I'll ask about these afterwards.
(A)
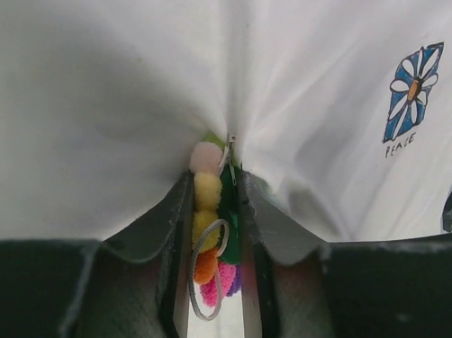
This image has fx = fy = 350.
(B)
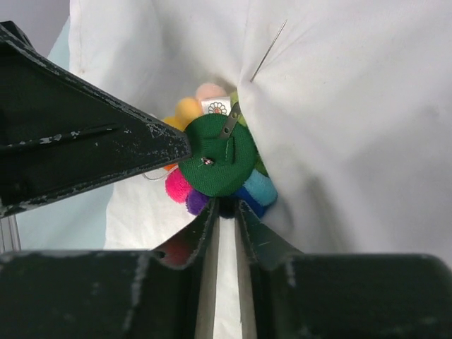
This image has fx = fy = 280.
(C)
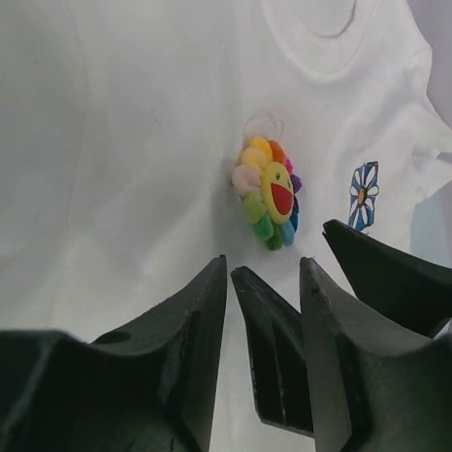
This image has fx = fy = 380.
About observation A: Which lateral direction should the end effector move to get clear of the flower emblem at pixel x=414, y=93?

left

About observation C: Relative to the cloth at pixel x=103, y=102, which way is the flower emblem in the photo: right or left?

right

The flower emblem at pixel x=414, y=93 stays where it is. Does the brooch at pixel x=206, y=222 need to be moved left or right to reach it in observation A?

right

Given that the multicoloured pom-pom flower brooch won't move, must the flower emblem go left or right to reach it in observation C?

left

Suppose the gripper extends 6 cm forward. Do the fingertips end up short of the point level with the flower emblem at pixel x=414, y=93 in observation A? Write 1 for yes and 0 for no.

1

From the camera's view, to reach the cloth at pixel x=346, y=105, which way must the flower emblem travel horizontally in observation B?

right

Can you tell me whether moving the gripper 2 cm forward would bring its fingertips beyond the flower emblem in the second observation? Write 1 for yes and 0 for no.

0

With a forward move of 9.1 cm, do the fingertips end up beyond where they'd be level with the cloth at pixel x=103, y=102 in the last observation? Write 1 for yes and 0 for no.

1

